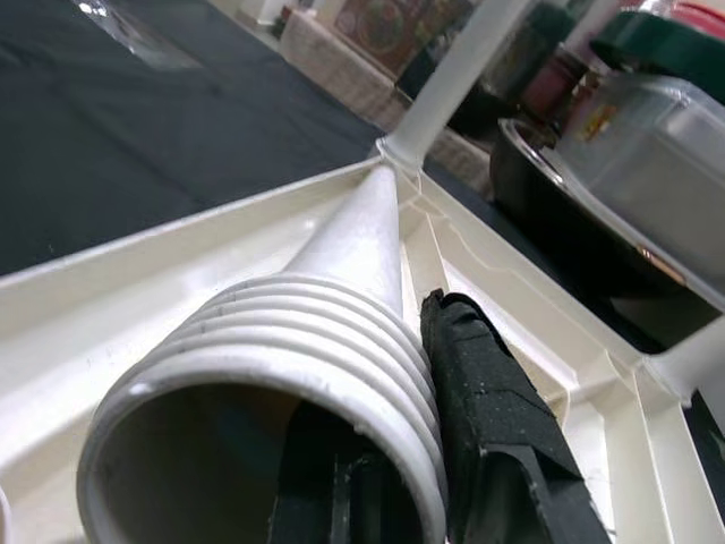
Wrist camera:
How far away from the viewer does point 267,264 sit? 23.3 cm.
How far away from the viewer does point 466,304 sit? 9.1 cm.
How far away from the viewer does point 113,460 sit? 6.3 cm.
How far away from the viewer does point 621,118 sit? 55.3 cm.
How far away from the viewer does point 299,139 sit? 41.9 cm.
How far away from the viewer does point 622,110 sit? 55.9 cm.
